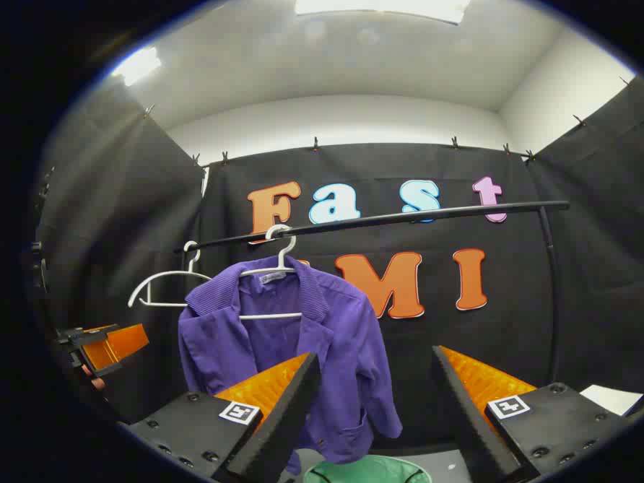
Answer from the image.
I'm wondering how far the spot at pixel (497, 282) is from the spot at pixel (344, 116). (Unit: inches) About 85.0 in.
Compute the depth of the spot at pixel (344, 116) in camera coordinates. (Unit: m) About 2.053 m.
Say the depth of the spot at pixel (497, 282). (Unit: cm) About 86.8 cm.
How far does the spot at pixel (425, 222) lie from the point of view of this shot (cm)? About 101.2 cm.
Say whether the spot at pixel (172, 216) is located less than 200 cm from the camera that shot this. Yes.
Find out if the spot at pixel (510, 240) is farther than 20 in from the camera Yes.
